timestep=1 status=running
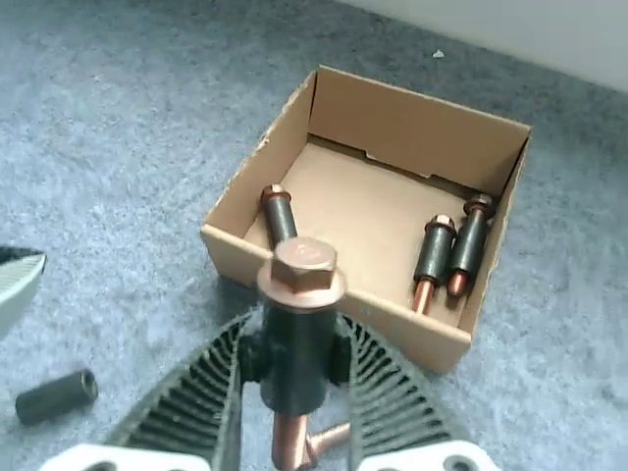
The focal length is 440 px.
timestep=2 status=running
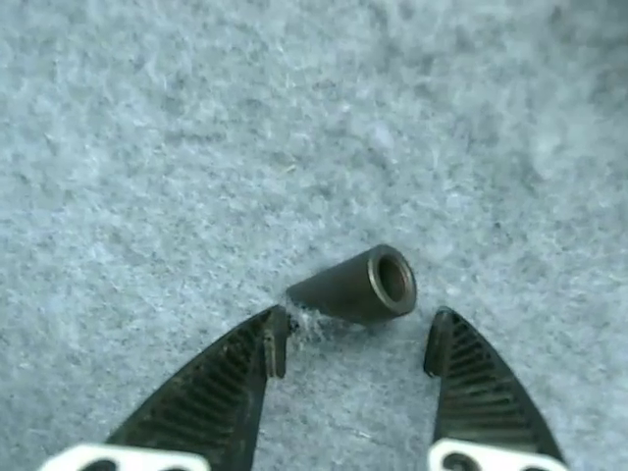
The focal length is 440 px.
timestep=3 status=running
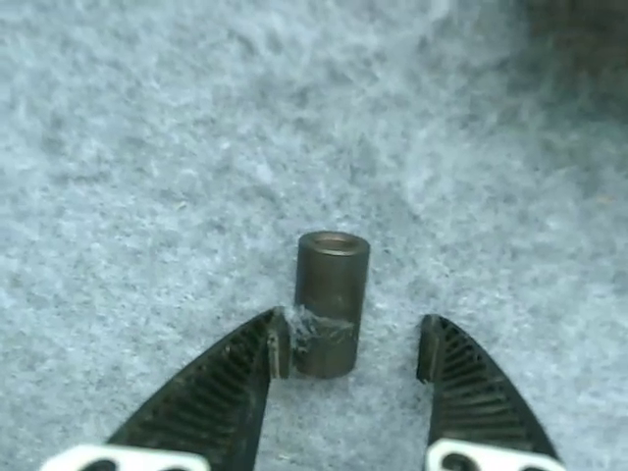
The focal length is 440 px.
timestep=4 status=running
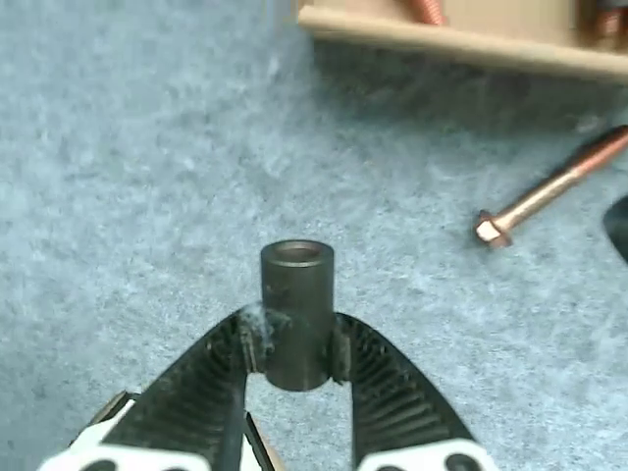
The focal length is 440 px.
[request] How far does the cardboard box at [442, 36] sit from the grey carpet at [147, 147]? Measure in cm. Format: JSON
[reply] {"answer_cm": 13.7}
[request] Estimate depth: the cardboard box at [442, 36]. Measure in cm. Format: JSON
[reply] {"answer_cm": 13.3}
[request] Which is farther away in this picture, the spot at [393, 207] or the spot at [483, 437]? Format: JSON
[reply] {"answer": "spot at [483, 437]"}
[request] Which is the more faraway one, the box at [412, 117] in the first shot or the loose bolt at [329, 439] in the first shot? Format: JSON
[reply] {"answer": "box"}
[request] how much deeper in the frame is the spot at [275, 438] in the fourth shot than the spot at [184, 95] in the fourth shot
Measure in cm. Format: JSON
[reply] {"answer_cm": 6.4}
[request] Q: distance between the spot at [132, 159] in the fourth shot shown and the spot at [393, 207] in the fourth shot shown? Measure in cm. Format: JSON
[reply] {"answer_cm": 12.3}
